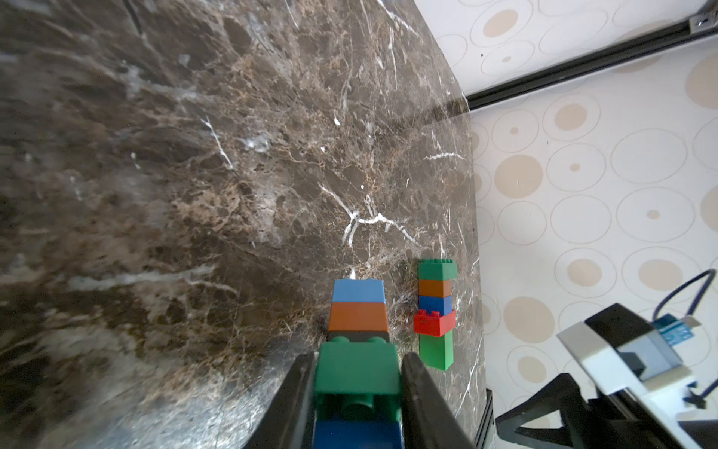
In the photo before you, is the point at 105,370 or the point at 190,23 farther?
the point at 190,23

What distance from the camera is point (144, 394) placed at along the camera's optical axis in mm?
100

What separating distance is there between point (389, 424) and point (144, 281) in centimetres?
10.7

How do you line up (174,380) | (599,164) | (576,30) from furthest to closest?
(599,164) → (576,30) → (174,380)

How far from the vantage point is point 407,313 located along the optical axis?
0.291 meters

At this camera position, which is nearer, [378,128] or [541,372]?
[378,128]

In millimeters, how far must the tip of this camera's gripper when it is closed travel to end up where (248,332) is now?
71

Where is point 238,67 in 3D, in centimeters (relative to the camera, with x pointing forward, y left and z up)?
(14.2, 6.6, 8.3)

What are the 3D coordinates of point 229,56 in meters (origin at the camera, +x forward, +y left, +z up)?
(0.138, 0.069, 0.087)

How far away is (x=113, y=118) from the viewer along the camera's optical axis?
98 mm

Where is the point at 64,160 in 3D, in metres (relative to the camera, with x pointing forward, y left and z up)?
(0.087, 0.101, 0.021)

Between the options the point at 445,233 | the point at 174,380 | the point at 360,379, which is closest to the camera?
the point at 360,379

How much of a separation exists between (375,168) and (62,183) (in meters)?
0.212

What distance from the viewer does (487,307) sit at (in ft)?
2.229

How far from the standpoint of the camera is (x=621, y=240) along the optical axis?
53.9cm

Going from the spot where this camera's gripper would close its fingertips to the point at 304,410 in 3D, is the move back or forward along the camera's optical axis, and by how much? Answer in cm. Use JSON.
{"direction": "back", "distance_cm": 2.2}

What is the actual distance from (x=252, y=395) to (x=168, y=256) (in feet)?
0.271

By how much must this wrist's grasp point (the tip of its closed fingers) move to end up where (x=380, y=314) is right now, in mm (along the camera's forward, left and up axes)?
(17, -11, 13)

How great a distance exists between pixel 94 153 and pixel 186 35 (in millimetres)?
68

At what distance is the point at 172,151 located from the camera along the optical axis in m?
0.113

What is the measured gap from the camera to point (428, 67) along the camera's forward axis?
0.410 metres

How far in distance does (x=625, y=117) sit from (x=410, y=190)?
1.925 feet

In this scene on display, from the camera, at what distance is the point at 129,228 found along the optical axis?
0.327 feet

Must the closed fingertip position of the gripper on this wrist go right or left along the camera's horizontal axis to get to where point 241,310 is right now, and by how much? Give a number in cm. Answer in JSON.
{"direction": "left", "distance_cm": 6.1}

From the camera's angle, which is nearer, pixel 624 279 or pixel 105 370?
pixel 105 370

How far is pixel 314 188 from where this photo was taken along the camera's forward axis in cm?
18.4
